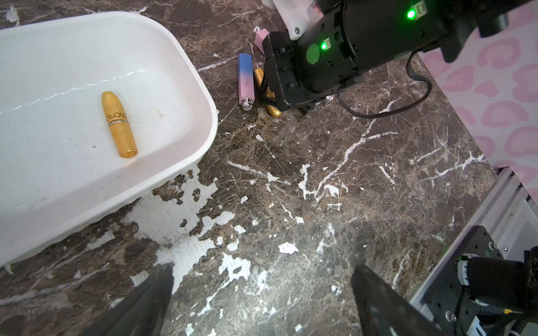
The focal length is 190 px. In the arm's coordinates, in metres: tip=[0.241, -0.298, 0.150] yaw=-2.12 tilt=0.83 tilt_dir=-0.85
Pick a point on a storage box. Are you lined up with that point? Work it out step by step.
Storage box: at (162, 87)
Where the gripper would land if lowered vertically: (227, 250)
Gap right in the image ≈ -0.094 m
Gap up in the image ≈ 0.188 m
Image right, in the arm's axes = (cos(yaw), sin(yaw)) = (cos(-2.12), sin(-2.12)) = (-0.522, -0.853)
Image up, in the arm's axes = (-sin(yaw), cos(yaw)) = (0.853, -0.522)
Move = gap right × image right + gap up × image up = -0.094 × (-0.522, -0.853) + 0.188 × (0.853, -0.522) = (0.209, -0.018) m
Target = tip + move = (0.241, -0.298) + (0.209, -0.018) = (0.450, -0.316) m
Distance to move = √(0.209² + (-0.018)²) = 0.210 m
Lined up (within 0.02 m)? 0.210 ≥ 0.02, so no
